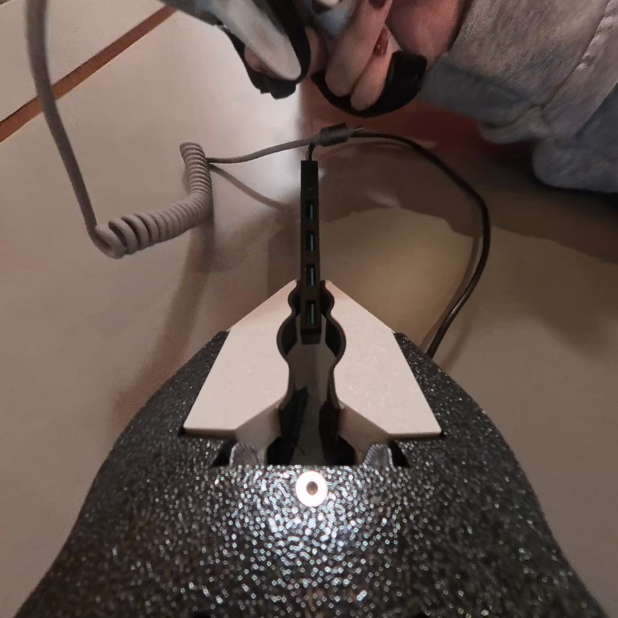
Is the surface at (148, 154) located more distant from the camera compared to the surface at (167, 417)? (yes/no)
Yes
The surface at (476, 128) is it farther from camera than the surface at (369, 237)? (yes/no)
Yes
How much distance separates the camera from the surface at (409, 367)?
Roughly 82 mm from the viewpoint.
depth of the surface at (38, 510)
About 121 mm from the camera.
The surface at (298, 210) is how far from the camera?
The camera is 203 mm from the surface at (298, 210).
